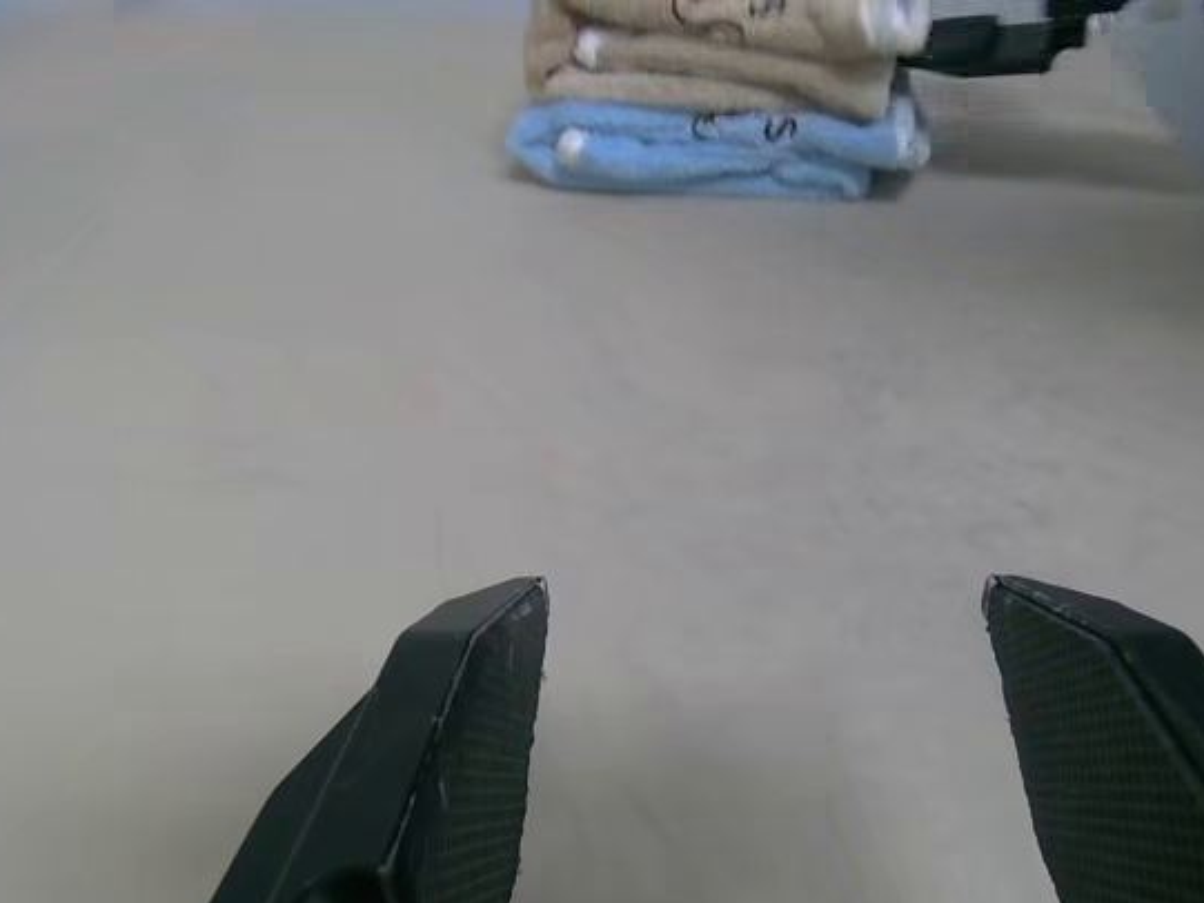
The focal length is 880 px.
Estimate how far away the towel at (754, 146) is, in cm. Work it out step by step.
Physical span: about 17.0 cm
Opposite edges: (523, 163), (927, 134)
Apparent span = sqrt((927 - 523)^2 + (163 - 134)^2) = 405 px
Depth = focal length * physical span / apparent span = 880 * 17.0 / 405 = 36.9 cm
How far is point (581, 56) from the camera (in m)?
0.36
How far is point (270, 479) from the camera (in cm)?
22.2
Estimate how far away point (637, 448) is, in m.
0.22
